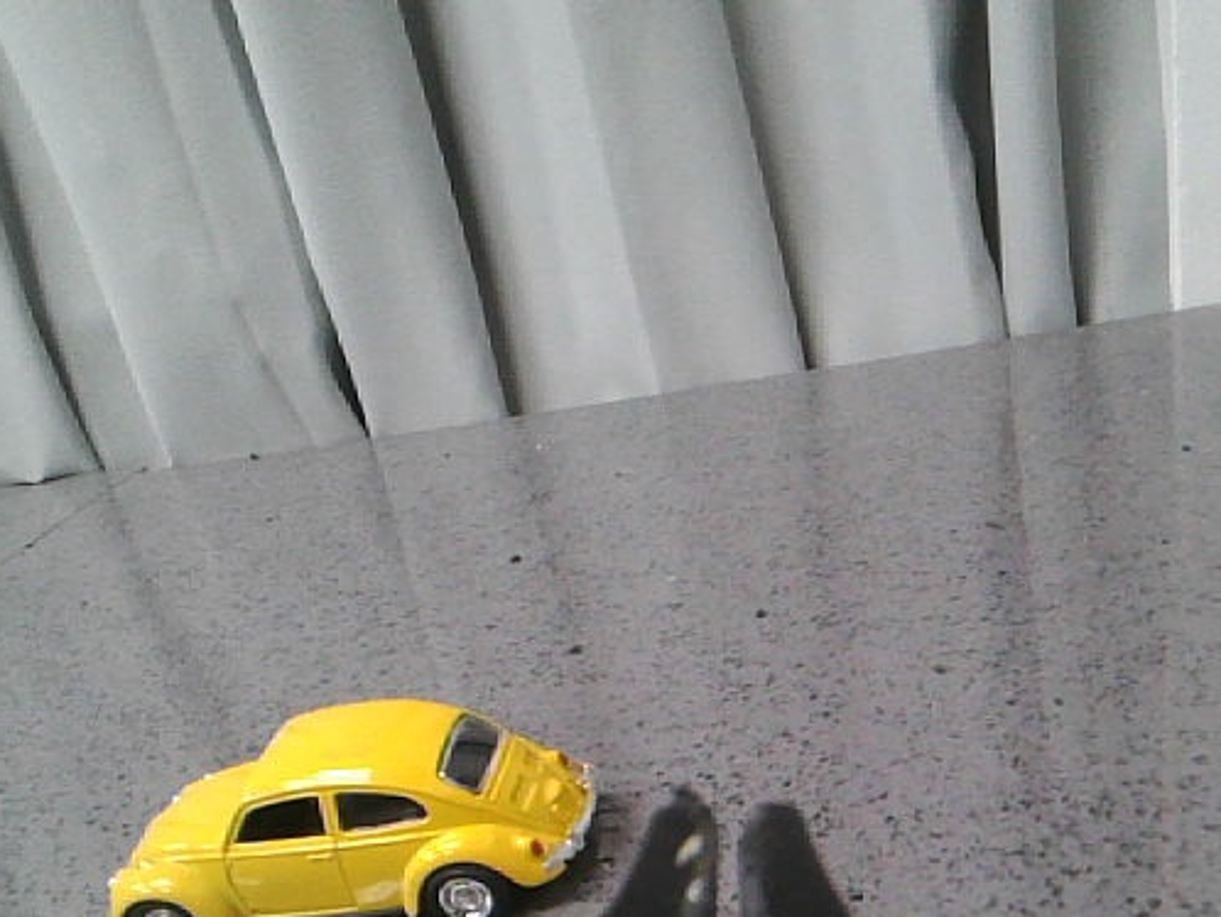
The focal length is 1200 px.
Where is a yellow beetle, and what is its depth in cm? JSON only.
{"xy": [408, 807], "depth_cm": 25.8}
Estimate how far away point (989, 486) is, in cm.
44.6
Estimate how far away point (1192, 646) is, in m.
0.318
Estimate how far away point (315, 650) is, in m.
0.414
